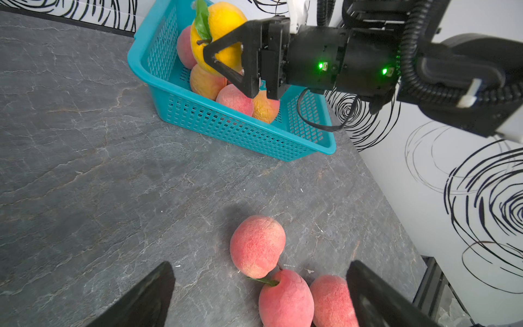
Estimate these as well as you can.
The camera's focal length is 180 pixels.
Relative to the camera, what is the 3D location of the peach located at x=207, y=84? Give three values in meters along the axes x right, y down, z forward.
(-0.096, -0.140, 0.339)

